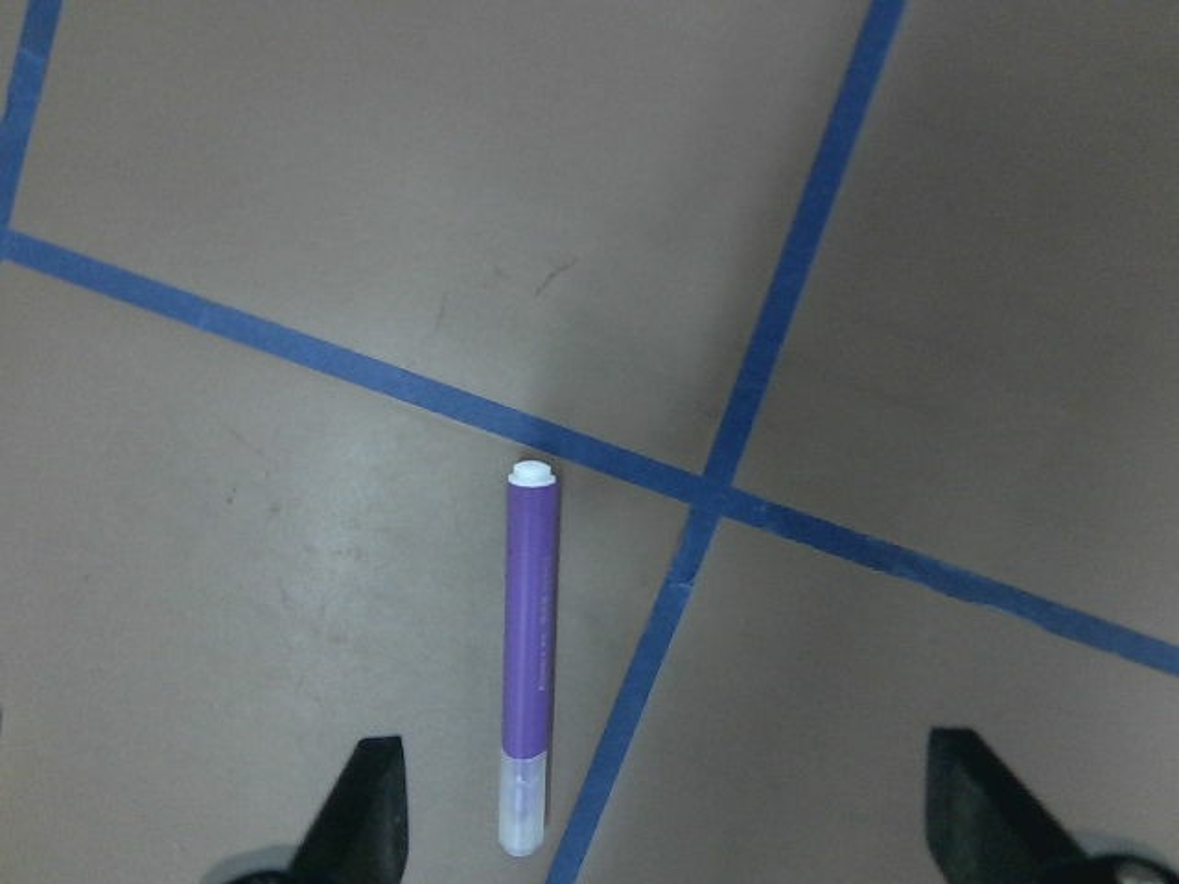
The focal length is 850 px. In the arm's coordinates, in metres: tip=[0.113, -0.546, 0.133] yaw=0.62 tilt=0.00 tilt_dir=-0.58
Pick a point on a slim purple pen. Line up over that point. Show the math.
Slim purple pen: pixel (529, 597)
Going straight down, the gripper lands at: (634, 574)
Gap right in the picture ~ -0.034 m
Gap up in the picture ~ -0.004 m
Picture right, in the arm's axes = (cos(yaw), sin(yaw)) = (cos(0.62), sin(0.62)) = (0.814, 0.581)
Picture up, in the arm's axes = (-sin(yaw), cos(yaw)) = (-0.581, 0.814)
Move = gap right * picture right + gap up * picture up = -0.034 * (0.814, 0.581) + (-0.004) * (-0.581, 0.814) = (-0.025, -0.023) m
New position = tip + move = (0.113, -0.546) + (-0.025, -0.023) = (0.088, -0.569) m
Length of the move = sqrt((-0.025)**2 + (-0.023)**2) = 0.034 m
Lined up to begin with (within 0.02 m)? 0.034 >= 0.02, so no
